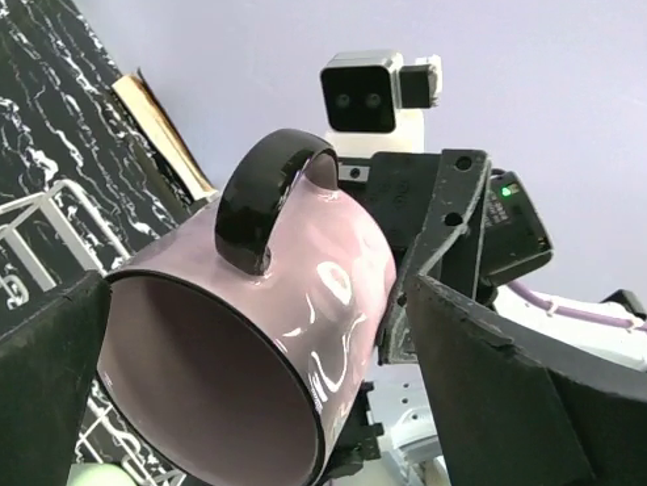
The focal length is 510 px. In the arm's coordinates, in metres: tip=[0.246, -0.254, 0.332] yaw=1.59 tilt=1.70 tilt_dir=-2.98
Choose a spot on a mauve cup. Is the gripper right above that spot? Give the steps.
Mauve cup: at (236, 350)
Where the gripper would land: (146, 353)
Gap right in the image ≈ 0.026 m
Gap up in the image ≈ 0.008 m
Image right, in the arm's axes = (cos(yaw), sin(yaw)) = (cos(1.59), sin(1.59)) = (-0.019, 1.000)
Image up, in the arm's axes = (-sin(yaw), cos(yaw)) = (-1.000, -0.019)
Move = gap right * image right + gap up * image up = 0.026 * (-0.019, 1.000) + 0.008 * (-1.000, -0.019) = (-0.008, 0.026) m
New position = tip + move = (0.246, -0.254) + (-0.008, 0.026) = (0.238, -0.228) m
Distance to move = sqrt((-0.008)^2 + 0.026^2) = 0.027 m
Lined up (within 0.02 m)? 0.027 >= 0.02, so no
